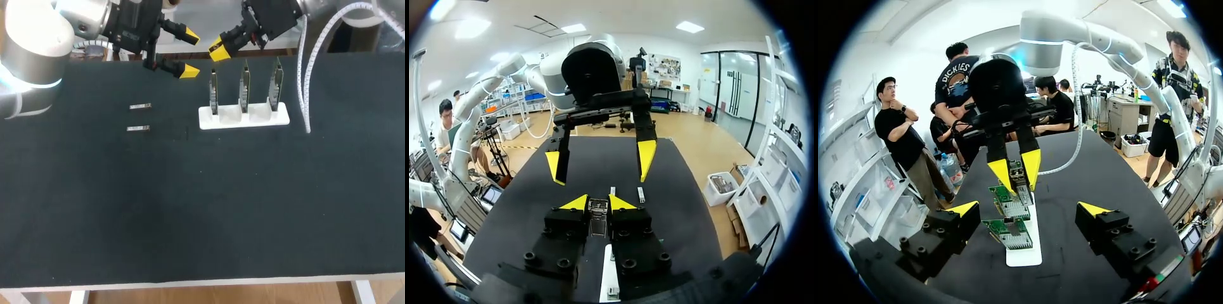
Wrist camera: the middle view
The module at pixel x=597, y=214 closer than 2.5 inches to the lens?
No.
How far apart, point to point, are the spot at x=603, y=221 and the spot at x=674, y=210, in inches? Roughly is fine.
Approximately 12 inches.
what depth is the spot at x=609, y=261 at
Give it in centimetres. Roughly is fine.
Close to 20 centimetres.
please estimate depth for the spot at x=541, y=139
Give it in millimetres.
Roughly 2364 millimetres from the viewpoint.
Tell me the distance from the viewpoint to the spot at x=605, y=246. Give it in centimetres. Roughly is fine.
Its depth is about 24 centimetres.
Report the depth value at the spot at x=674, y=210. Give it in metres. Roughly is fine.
About 0.30 metres.
